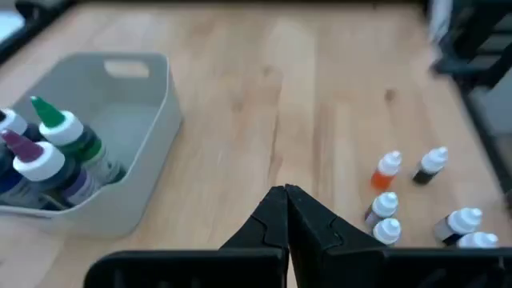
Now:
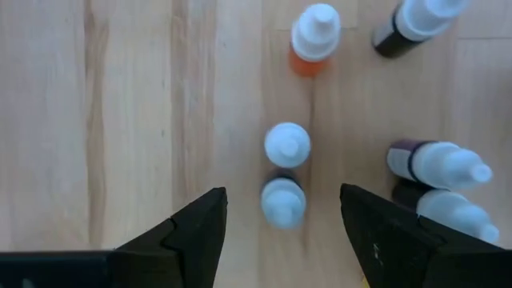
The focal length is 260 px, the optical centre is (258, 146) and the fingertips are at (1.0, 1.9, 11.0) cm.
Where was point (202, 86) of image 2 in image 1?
[328, 188]
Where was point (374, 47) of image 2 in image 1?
[412, 180]
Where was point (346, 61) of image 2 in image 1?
[400, 184]
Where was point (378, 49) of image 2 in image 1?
[414, 179]
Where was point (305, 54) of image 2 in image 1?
[386, 171]
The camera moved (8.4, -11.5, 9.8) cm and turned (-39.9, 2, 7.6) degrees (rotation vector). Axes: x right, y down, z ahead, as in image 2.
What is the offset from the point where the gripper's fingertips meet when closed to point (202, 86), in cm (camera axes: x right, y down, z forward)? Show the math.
In image 1: (328, 188)
Lens distortion: small
With the camera's turn undone = (328, 188) rotated by (39.9, -2, -7.6) degrees = (320, -19)
Shift in x = 320 - 202 = 118 px
Pixels from centre = 320 - 258 = 62 px
Depth = (focal length × move right - pixels from centre × move ahead) / shift = (260 × 8.4 - 62 × 9.8) / 118 = (2184 - 607.6) / 118 = 1576.4 / 118 = 13.4 cm
Right of the camera = (x - centre x) × depth / focal length = (202 - 258) × 13.4 / 260 = -2.9 cm
Down from the camera = (y - centre y) × depth / focal length = (86 - 146) × 13.4 / 260 = -3.1 cm
From the fingertips = (right, down, depth) - fingertips = (-2.9, -3.1, 13.4) - (1.0, 1.9, 11.0) = (-3.9, -5.0, 2.4) cm
Would closing now pinch that exact spot? no
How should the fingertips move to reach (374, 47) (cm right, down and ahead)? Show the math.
In image 1: (412, 180)
Lens distortion: small
With the camera's turn undone = (412, 180) rotated by (39.9, -2, -7.6) degrees = (420, -44)
Shift in y = -44 - 47 = -91 px
Pixels from centre = -44 - 146 = -190 px
Depth = (focal length × move down - pixels from centre × move ahead) / shift = (260 × (-11.5) - (-190) × 9.8) / (-91) = (-2990 - (-1862)) / (-91) = -1128 / (-91) = 12.4 cm
Right of the camera = (x - centre x) × depth / focal length = (374 - 258) × 12.4 / 260 = 5.5 cm
Down from the camera = (y - centre y) × depth / focal length = (47 - 146) × 12.4 / 260 = -4.7 cm
From the fingertips = (right, down, depth) - fingertips = (5.5, -4.7, 12.4) - (1.0, 1.9, 11.0) = (4.5, -6.6, 1.4) cm
Would closing now pinch that exact spot? no
